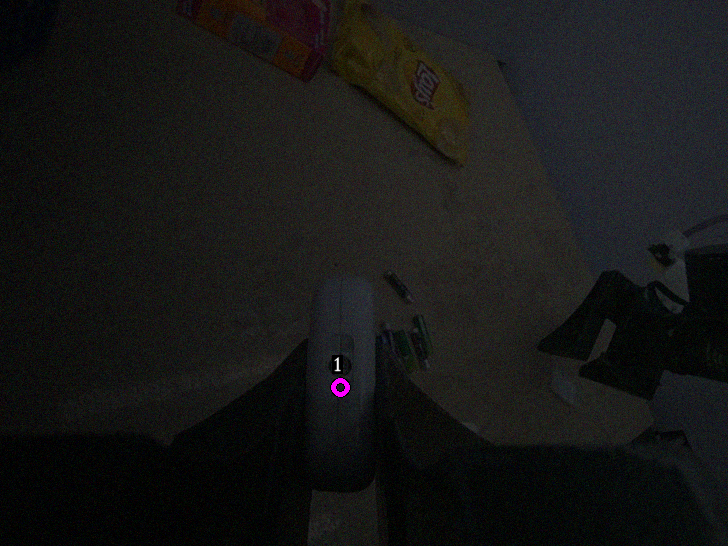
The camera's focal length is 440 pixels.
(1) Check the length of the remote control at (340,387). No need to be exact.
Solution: 52 mm.
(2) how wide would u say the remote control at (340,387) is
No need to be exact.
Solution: 16 mm.
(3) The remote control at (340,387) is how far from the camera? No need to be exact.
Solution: 102 mm.
